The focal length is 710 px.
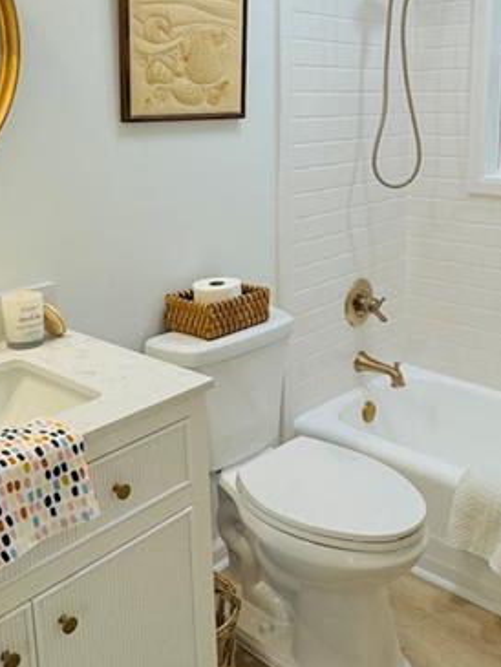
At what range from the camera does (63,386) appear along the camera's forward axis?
1456 millimetres

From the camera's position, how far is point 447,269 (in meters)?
2.79

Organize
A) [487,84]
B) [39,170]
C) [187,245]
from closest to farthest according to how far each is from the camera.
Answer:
[39,170] < [187,245] < [487,84]

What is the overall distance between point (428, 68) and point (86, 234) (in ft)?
5.20

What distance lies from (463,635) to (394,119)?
1.73 meters

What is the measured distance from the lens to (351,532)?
5.58ft

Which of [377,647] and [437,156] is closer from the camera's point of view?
[377,647]

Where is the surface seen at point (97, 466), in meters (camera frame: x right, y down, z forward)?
(-0.26, 0.22, 1.25)

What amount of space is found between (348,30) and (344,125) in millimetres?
329

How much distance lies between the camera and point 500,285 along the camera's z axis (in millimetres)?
2652

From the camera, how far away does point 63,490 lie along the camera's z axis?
1171 millimetres

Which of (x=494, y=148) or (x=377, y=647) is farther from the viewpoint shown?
(x=494, y=148)

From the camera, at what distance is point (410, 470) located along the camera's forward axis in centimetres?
224

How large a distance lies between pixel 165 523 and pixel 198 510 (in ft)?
0.27

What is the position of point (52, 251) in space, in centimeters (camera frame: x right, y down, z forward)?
(-48, -21, 172)

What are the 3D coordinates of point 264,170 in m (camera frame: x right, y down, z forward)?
(0.04, -0.52, 2.18)

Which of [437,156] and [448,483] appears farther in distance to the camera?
[437,156]

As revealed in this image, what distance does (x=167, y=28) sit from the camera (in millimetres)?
1775

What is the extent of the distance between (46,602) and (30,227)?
0.82m

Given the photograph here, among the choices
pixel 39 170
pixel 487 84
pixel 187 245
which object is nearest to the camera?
pixel 39 170

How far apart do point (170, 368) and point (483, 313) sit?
1.67 m

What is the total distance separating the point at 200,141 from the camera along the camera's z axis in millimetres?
1973

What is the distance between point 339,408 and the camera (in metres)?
2.60
